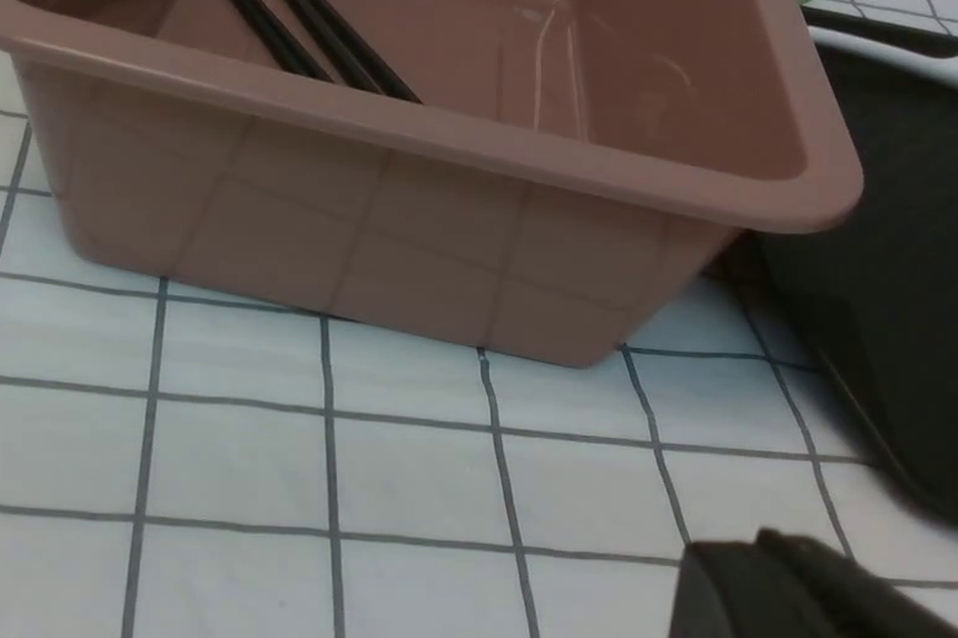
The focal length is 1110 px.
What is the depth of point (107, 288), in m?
0.315
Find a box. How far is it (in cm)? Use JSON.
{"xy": [392, 224], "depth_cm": 28.1}
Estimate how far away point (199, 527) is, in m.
0.264
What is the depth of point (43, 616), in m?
0.240
